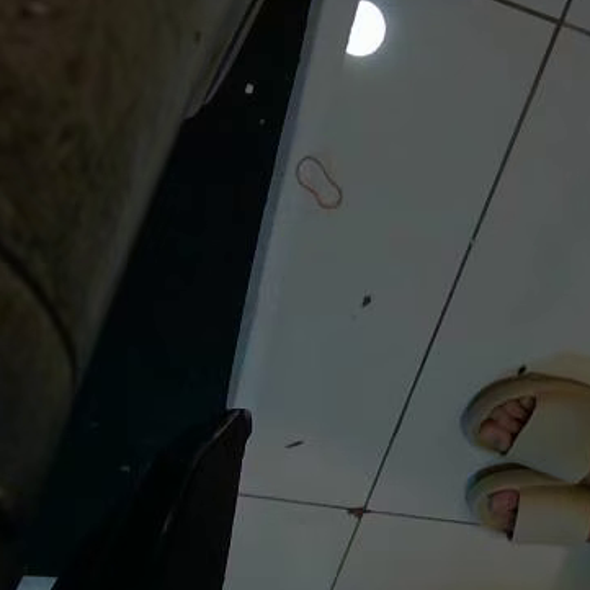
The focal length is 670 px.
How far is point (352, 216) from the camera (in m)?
0.603
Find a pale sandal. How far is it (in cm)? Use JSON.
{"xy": [561, 438], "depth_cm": 76.2}
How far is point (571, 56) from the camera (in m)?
0.550
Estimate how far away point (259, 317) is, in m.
0.654
